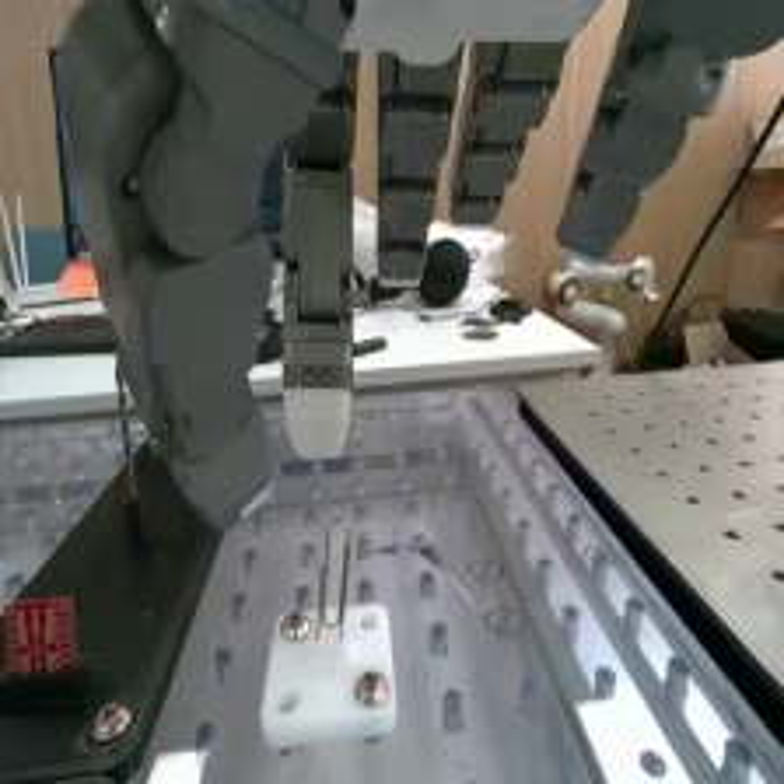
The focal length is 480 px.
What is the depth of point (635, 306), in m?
2.726
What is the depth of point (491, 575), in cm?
19.5
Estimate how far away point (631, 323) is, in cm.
274.8
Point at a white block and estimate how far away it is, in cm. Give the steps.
Location: (313, 684)
Opposite edges: (267, 677), (393, 677)
Span in pixels = 393 − 267 = 126 px
True span ≈ 3.9 cm
Distance from the camera = focal length × true span ÷ span in pixels = 480 × 3.9 ÷ 126 = 14.9 cm
